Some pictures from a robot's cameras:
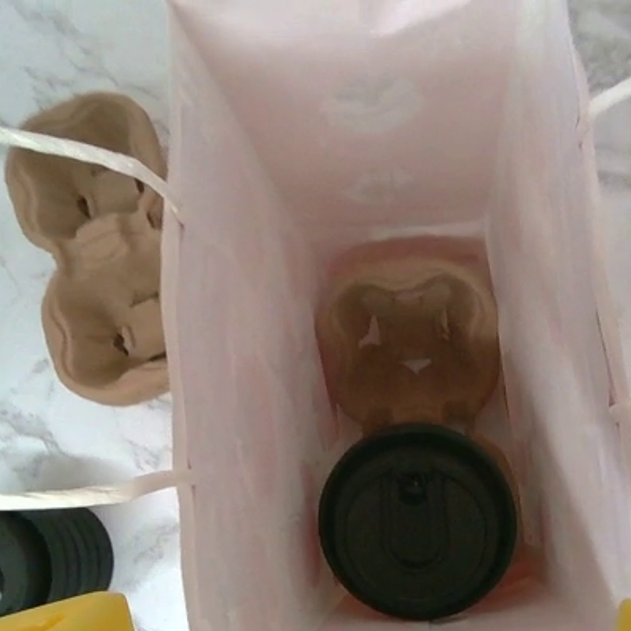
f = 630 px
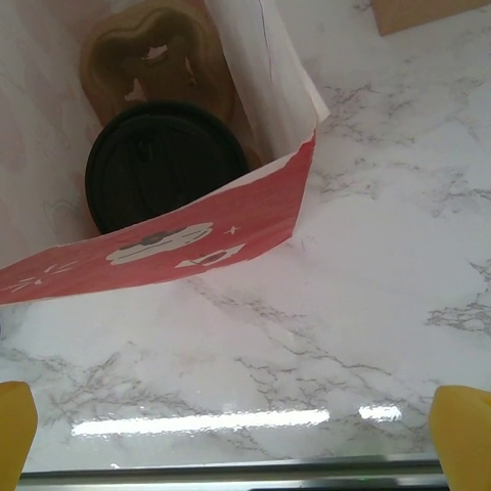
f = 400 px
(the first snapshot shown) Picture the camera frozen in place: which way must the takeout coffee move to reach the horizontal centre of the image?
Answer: left
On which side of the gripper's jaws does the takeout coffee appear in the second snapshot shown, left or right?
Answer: left
